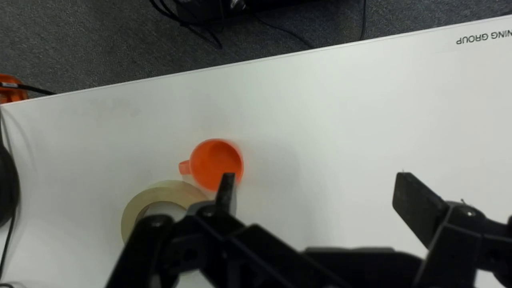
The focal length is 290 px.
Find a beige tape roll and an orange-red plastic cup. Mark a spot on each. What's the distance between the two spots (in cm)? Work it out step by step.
Beige tape roll: at (173, 191), depth ≈ 33.7 cm
Orange-red plastic cup: at (216, 159), depth ≈ 33.6 cm
Gap across the image ≈ 6.1 cm
Depth gap = 33.7 - 33.6 = 0.1 cm
Straight-line distance = sqrt(gap across the image^2 + depth gap^2) = sqrt(6.1^2 + 0.1^2) = 6.1 cm
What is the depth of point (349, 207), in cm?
34.3
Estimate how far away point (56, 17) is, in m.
1.122
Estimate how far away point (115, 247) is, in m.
0.383
